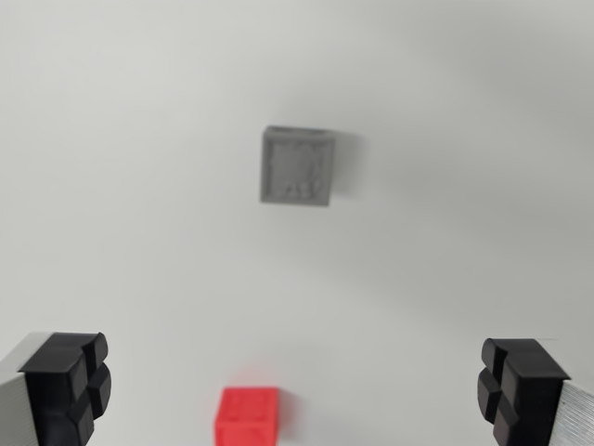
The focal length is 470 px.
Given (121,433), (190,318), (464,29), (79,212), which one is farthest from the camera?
(121,433)

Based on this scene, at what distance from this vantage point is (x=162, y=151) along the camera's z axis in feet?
1.324

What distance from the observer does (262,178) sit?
35.5 centimetres

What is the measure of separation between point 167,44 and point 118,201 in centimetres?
14.0

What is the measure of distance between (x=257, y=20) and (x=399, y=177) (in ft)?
0.570

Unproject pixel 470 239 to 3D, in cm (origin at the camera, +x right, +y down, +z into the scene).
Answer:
(14.9, 1.3, 42.4)

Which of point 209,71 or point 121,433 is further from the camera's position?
point 121,433

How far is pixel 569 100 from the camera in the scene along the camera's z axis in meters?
0.392

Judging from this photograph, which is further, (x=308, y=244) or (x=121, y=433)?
(x=121, y=433)

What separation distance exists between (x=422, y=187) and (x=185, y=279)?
0.756 feet

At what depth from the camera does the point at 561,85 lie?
389mm

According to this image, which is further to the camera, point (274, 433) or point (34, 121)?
point (274, 433)

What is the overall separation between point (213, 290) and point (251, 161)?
127 mm

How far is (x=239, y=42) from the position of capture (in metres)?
0.380

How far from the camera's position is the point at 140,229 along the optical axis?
42.2cm

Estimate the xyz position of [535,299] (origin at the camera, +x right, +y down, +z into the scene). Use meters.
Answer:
(0.214, 0.070, 0.440)

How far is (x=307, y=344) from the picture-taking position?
1.487 feet

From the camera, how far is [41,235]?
424 millimetres

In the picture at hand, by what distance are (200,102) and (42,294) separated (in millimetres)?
233

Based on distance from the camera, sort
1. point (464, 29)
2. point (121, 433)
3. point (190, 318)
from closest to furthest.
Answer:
1. point (464, 29)
2. point (190, 318)
3. point (121, 433)

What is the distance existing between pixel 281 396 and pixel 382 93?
30.3cm

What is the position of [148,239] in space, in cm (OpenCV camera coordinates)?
(-14.0, 1.3, 42.5)

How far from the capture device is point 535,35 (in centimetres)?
37.9
